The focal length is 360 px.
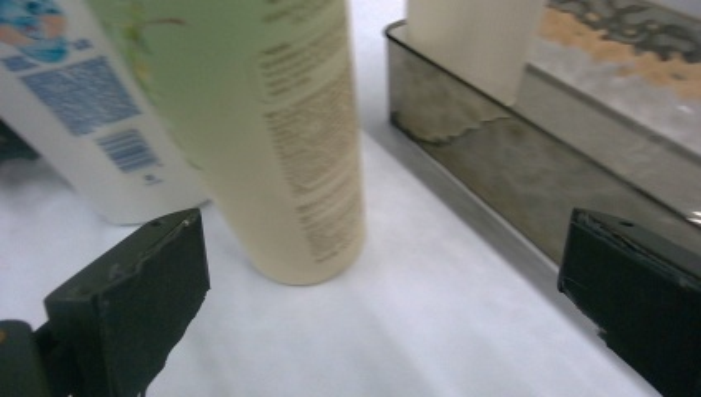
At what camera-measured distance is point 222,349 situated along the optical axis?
7.70 inches

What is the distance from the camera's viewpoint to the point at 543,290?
0.658 ft

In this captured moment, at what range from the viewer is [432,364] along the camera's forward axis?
18.3cm

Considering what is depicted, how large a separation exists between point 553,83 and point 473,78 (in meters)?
0.119

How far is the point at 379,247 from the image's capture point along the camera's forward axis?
226mm

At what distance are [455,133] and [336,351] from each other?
0.480 feet

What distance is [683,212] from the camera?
0.435 ft

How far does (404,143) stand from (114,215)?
212mm

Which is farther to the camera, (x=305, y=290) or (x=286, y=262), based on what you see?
(x=305, y=290)

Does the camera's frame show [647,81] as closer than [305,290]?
No

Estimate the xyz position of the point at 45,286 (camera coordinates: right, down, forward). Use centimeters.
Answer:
(-19.4, 5.6, 22.8)

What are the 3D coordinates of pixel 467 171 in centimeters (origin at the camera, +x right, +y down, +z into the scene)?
(7.7, -1.8, 23.4)

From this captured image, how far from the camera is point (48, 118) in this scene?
0.590ft

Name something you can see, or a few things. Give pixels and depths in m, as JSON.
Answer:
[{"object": "tray", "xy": [496, 174], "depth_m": 0.210}, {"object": "green bottle", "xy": [281, 124], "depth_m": 0.120}]

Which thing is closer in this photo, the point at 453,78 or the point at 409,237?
the point at 453,78

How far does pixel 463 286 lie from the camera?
206mm

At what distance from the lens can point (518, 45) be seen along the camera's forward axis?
0.238 meters

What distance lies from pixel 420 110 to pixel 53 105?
0.679 feet
